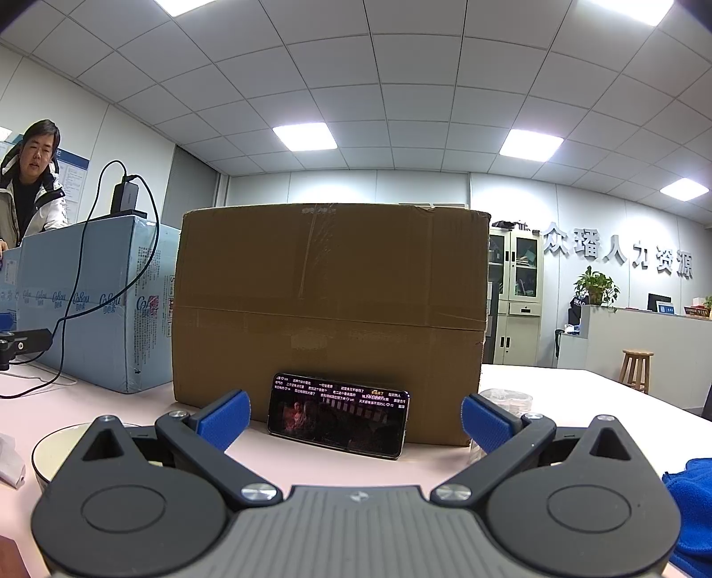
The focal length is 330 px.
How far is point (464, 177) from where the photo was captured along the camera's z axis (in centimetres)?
379.8

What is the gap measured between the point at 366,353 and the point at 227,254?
216 mm

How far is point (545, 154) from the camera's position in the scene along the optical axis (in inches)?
112.53

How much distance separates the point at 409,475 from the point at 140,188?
3.663m

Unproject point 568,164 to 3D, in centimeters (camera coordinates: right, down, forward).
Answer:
(237.7, -169.9, 291.3)

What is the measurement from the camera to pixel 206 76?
6.388 feet

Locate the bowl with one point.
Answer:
(56,445)

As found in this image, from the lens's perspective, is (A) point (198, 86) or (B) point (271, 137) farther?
(B) point (271, 137)

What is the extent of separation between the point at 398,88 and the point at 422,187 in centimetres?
176.6

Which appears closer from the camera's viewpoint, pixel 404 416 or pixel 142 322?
pixel 404 416

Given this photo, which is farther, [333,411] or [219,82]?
[219,82]

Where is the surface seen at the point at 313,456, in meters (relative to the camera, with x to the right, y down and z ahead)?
(-0.046, 0.148, 0.326)

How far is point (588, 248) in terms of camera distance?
3.409 meters

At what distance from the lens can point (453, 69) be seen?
1.843 m

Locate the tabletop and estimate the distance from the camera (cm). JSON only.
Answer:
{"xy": [556, 391], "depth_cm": 60.8}

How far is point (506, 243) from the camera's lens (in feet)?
11.536

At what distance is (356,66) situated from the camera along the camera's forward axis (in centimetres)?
193.9

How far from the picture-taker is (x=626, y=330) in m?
2.102

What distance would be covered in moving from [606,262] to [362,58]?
3676 mm
